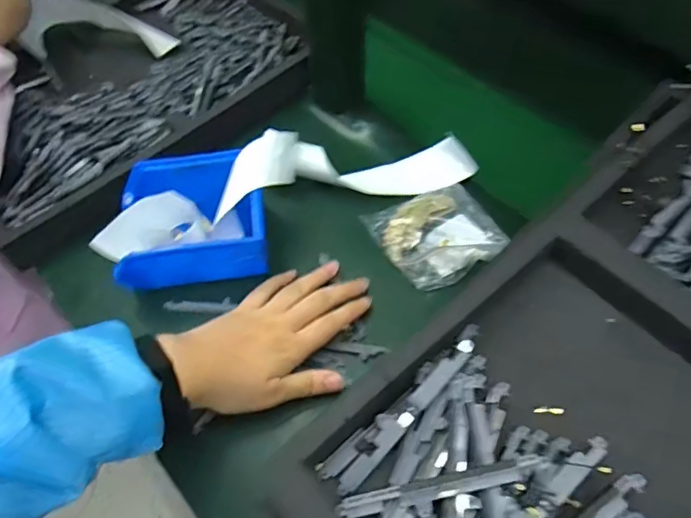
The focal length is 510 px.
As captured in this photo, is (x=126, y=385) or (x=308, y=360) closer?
(x=126, y=385)

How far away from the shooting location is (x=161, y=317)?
495mm

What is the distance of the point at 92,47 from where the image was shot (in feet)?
2.141

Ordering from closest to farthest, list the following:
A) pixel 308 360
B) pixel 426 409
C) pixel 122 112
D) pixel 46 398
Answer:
pixel 426 409, pixel 46 398, pixel 308 360, pixel 122 112

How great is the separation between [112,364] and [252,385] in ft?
0.349

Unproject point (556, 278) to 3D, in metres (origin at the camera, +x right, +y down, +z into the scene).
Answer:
(0.123, 0.011, 0.300)

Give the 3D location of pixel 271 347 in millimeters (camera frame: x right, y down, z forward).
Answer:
(-58, 69, 401)

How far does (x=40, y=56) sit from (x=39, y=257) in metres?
0.294

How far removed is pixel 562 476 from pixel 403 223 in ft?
0.933

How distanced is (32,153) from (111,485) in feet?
2.656

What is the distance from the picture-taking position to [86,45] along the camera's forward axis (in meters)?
0.657

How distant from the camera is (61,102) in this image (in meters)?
0.602

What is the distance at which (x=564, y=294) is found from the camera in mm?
297

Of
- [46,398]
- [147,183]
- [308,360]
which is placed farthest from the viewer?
[147,183]

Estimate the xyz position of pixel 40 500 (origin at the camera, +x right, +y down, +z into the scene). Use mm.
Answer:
(-163, 129, 274)

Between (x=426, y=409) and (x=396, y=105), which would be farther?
(x=396, y=105)

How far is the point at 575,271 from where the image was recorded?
0.979 feet

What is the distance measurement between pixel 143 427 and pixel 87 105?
42.9cm

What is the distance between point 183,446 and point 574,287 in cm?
31.4

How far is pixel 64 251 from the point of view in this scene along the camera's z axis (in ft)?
1.686

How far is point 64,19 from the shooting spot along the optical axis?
674mm

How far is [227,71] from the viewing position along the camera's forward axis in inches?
24.38

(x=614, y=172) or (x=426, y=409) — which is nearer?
(x=426, y=409)
